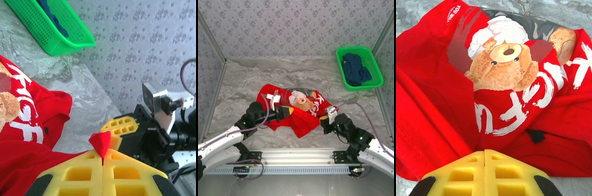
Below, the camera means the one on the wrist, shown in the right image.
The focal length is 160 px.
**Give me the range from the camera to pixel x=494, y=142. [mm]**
Looks like 193 millimetres.

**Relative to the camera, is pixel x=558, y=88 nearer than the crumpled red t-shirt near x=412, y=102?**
No

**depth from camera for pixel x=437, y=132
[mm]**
90 millimetres from the camera.

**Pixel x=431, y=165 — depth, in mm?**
86 millimetres, roughly.

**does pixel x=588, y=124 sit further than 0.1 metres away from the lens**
Yes

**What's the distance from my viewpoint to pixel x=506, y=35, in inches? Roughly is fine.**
Close to 11 inches.

